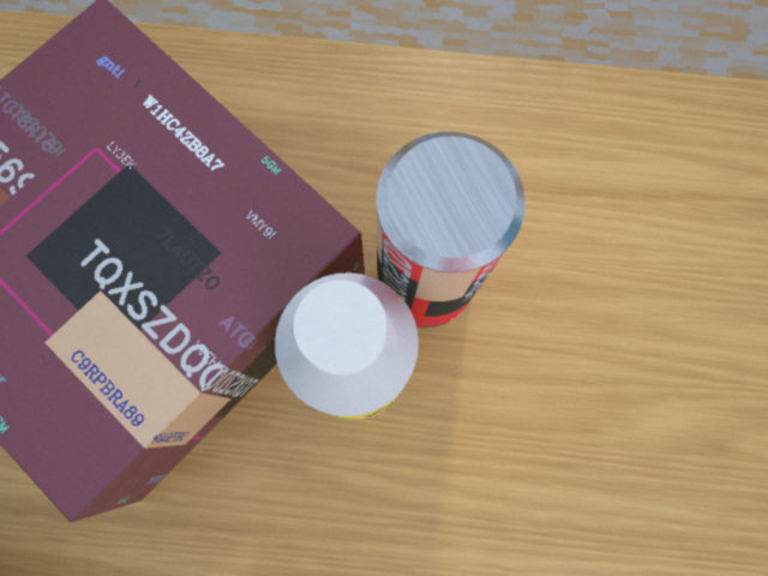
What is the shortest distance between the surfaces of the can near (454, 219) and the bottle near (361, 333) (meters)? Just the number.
0.006

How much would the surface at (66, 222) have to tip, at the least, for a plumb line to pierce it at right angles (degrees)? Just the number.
0

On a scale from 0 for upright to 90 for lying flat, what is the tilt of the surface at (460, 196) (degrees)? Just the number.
90

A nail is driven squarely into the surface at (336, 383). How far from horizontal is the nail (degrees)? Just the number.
28

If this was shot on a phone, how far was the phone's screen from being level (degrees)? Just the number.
13

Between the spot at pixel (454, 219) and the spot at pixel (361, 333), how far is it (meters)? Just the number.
0.052

